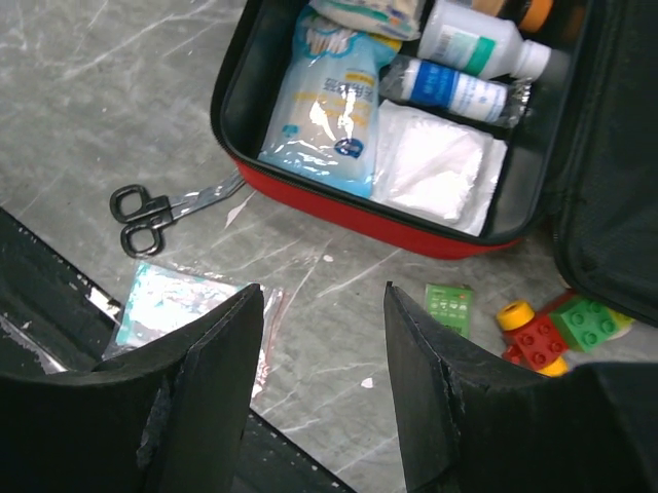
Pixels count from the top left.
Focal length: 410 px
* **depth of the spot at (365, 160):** 32.6cm
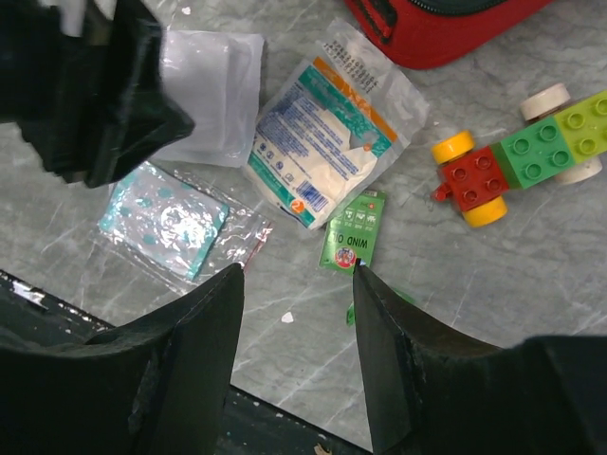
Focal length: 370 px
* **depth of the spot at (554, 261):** 26.4cm
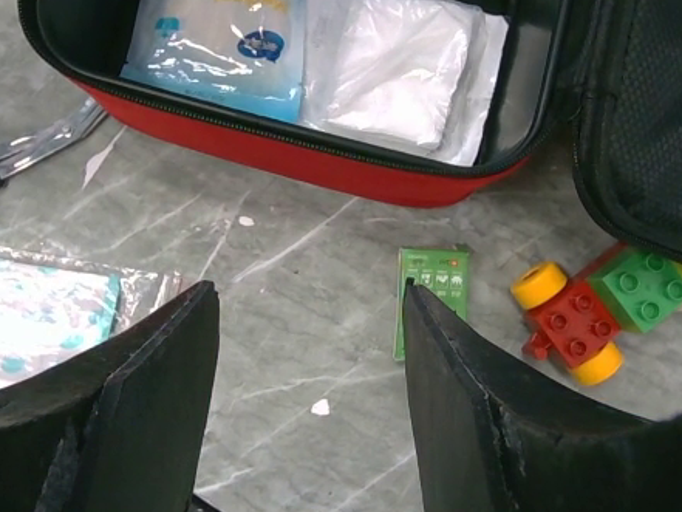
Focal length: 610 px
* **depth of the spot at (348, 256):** 32.8cm
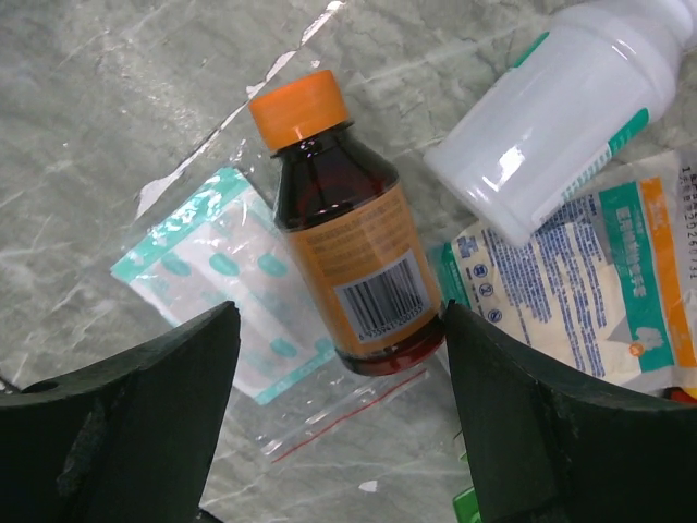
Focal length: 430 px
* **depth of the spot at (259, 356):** 18.8cm
